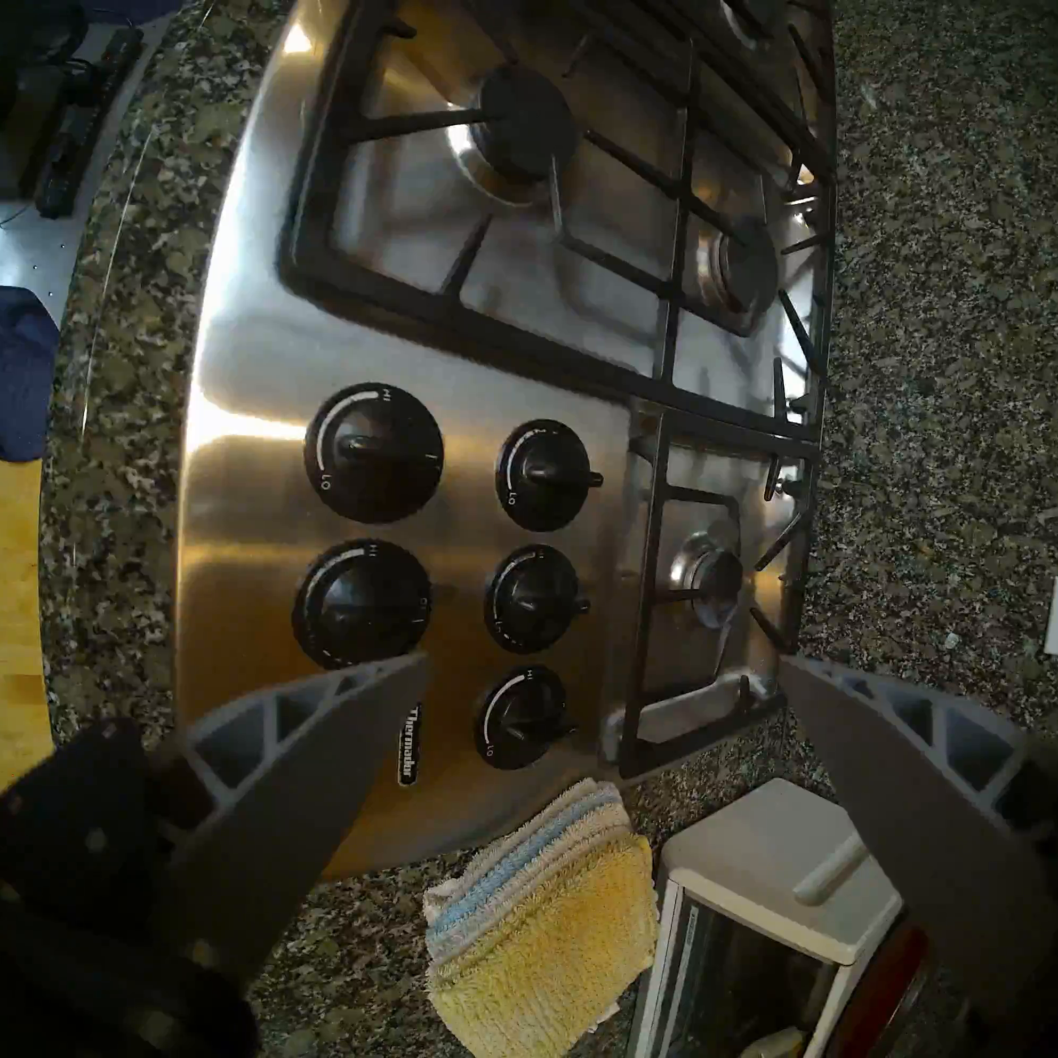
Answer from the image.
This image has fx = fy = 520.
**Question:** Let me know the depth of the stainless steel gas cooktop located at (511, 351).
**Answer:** approximately 27.9 cm

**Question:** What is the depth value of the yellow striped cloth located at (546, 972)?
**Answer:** approximately 25.1 cm

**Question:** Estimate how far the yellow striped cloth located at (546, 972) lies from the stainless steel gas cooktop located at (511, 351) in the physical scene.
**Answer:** approximately 34.2 cm

